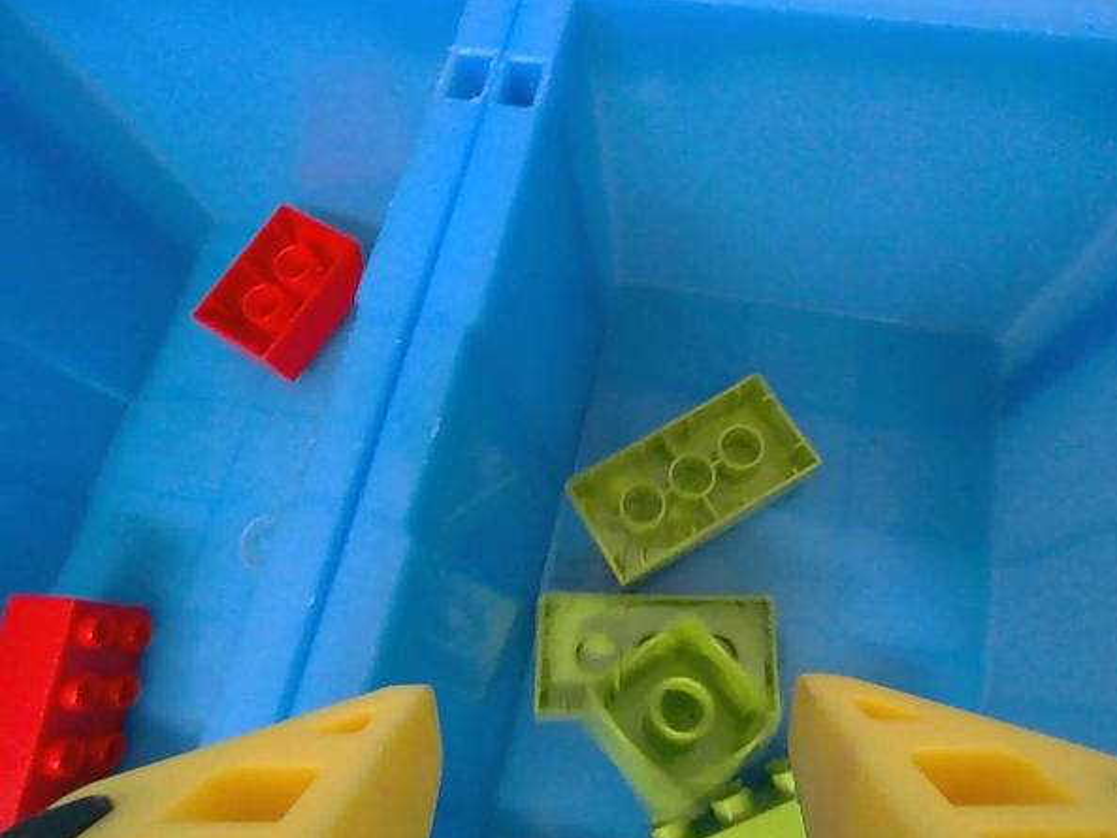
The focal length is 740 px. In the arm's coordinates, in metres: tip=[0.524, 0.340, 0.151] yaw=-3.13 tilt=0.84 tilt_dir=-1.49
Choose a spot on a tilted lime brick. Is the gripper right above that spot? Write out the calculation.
Tilted lime brick: pixel (679, 707)
Going straight down, the gripper lands at: (643, 725)
Error right in the picture ≈ 0.009 m
Error up in the picture ≈ 0.004 m
Picture right, in the arm's axes = (cos(yaw), sin(yaw)) = (cos(-3.13), sin(-3.13)) = (-1.000, -0.012)
Picture up, in the arm's axes = (-sin(yaw), cos(yaw)) = (0.012, -1.000)
Move = error right × picture right + error up × picture up = 0.009 × (-1.000, -0.012) + 0.004 × (0.012, -1.000) = (-0.009, -0.004) m
New position = tip + move = (0.524, 0.340) + (-0.009, -0.004) = (0.515, 0.336) m
Length of the move = √((-0.009)² + (-0.004)²) = 0.010 m
Lined up (within 0.02 m)? 0.010 < 0.02, so yes
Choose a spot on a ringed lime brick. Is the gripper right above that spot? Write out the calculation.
Ringed lime brick: pixel (696, 477)
Going straight down, the gripper lands at: (643, 725)
Error right in the picture ≈ 0.017 m
Error up in the picture ≈ 0.066 m
Picture right, in the arm's axes = (cos(yaw), sin(yaw)) = (cos(-3.13), sin(-3.13)) = (-1.000, -0.012)
Picture up, in the arm's axes = (-sin(yaw), cos(yaw)) = (0.012, -1.000)
Move = error right × picture right + error up × picture up = 0.017 × (-1.000, -0.012) + 0.066 × (0.012, -1.000) = (-0.016, -0.066) m
New position = tip + move = (0.524, 0.340) + (-0.016, -0.066) = (0.508, 0.274) m
Length of the move = √((-0.016)² + (-0.066)²) = 0.068 m
Lined up (within 0.02 m)? 0.068 ≥ 0.02, so no
